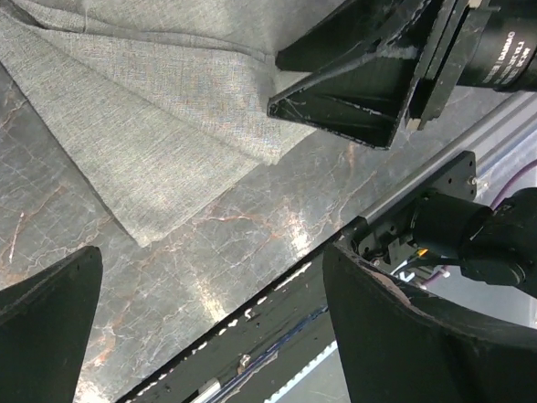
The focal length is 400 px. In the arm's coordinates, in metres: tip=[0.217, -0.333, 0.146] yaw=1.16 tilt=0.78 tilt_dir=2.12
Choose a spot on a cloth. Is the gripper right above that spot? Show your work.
Cloth: at (137, 61)
Going straight down, the gripper lands at: (113, 187)
Error right in the picture: about 0.021 m
Error up in the picture: about 0.079 m
Picture right, in the arm's axes = (cos(yaw), sin(yaw)) = (cos(1.16), sin(1.16)) = (0.399, 0.917)
Picture up, in the arm's axes = (-sin(yaw), cos(yaw)) = (-0.917, 0.399)
Move = error right * picture right + error up * picture up = 0.021 * (0.399, 0.917) + 0.079 * (-0.917, 0.399) = (-0.064, 0.051) m
New position = tip + move = (0.217, -0.333) + (-0.064, 0.051) = (0.153, -0.282) m
Length of the move = sqrt((-0.064)^2 + 0.051^2) = 0.082 m
Lined up (within 0.02 m)? 0.082 >= 0.02, so no
